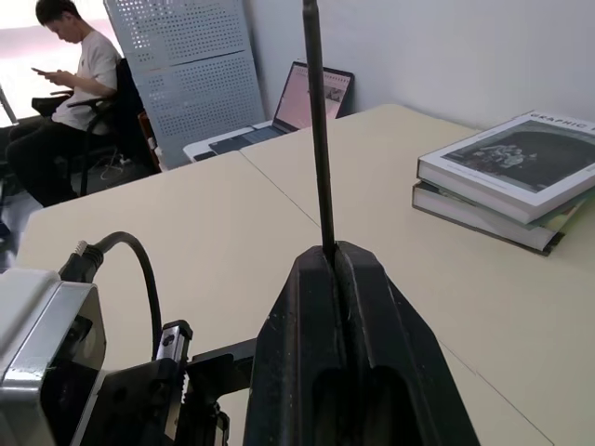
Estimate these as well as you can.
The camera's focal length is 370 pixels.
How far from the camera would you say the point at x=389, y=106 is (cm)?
The point at x=389, y=106 has a depth from the camera of 83 cm.
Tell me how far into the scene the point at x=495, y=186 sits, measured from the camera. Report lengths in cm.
The distance between the lens and the point at x=495, y=186 is 39 cm.
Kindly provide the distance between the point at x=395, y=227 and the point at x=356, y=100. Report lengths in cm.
Measured point to point, the point at x=395, y=227 and the point at x=356, y=100 are 60 cm apart.
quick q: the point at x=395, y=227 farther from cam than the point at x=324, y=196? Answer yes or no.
Yes.
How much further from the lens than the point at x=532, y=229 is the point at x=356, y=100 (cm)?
Along the optical axis, the point at x=356, y=100 is offset behind the point at x=532, y=229 by 58 cm.
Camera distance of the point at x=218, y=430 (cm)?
From where the picture was taken, the point at x=218, y=430 is about 16 cm away.
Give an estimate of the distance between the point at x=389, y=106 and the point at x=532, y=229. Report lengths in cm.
The real-world distance between the point at x=389, y=106 and the point at x=532, y=229 is approximately 52 cm.
